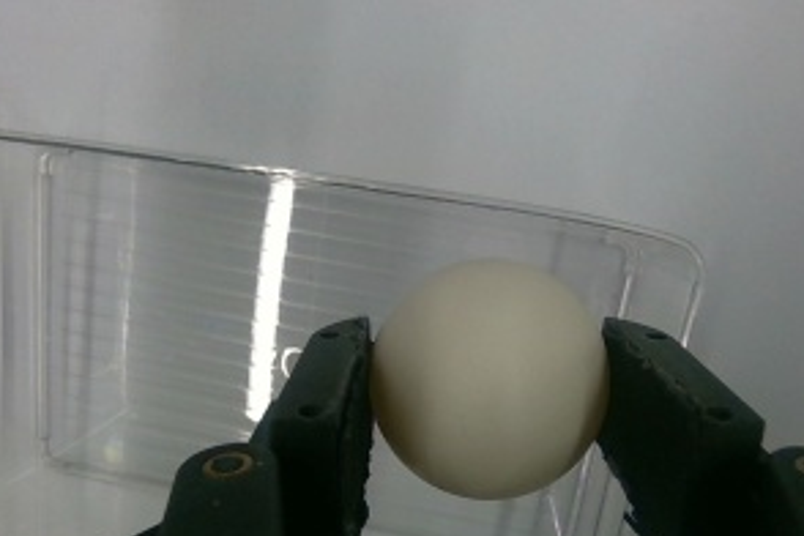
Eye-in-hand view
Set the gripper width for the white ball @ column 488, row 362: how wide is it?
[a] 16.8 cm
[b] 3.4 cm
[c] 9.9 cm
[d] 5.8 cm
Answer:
b
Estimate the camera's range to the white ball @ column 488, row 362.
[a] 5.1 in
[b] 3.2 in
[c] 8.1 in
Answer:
b
